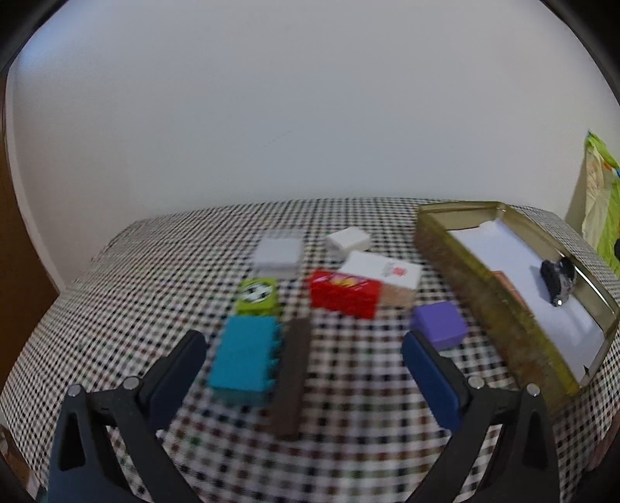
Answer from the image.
**Let me know the depth of point <318, 124>. Report lengths in cm.**
39.9 centimeters

**What's the z-distance of point <443, 279> from the camera? Report lengths in cm.**
25.0 centimeters

**Give me the range from the camera to point <344, 414>. Report lengths in cm.**
14.5 centimeters

**How far back from the lens is point <371, 296>? Report lengths in cm.**
20.3 centimeters

